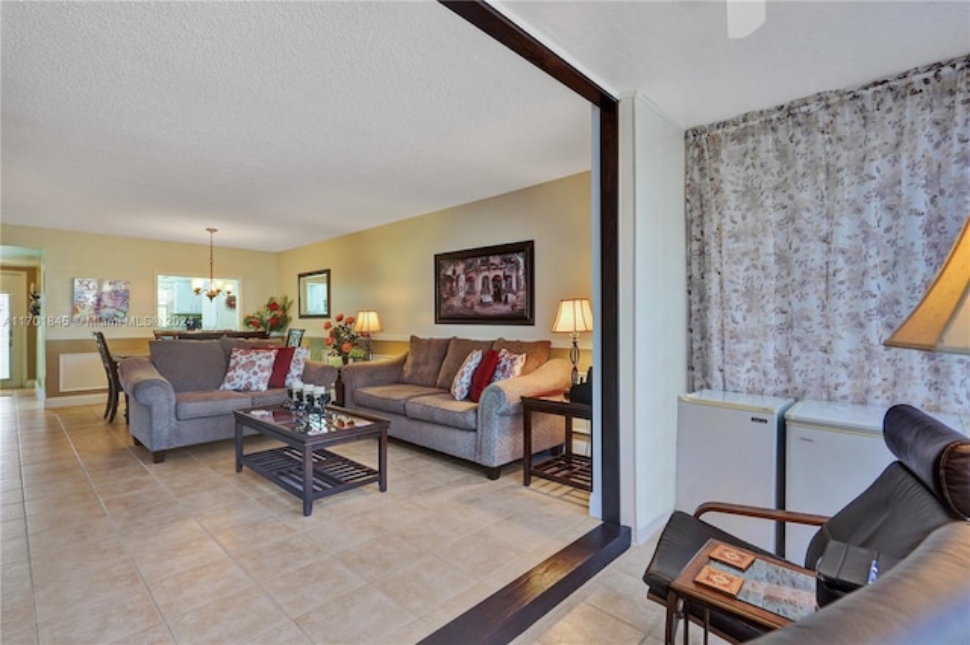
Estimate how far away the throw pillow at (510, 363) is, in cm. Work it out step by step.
Edges: (505, 348), (496, 382)
Real size ~ 28.3 cm
Size in the image = sqrt((505 - 496)**2 + (382 - 348)**2) = 35 px
Focal length ~ 460 px
Distance from the camera = focal length * real size / size in the image = 460 * 28.3 / 35 = 371.9 cm
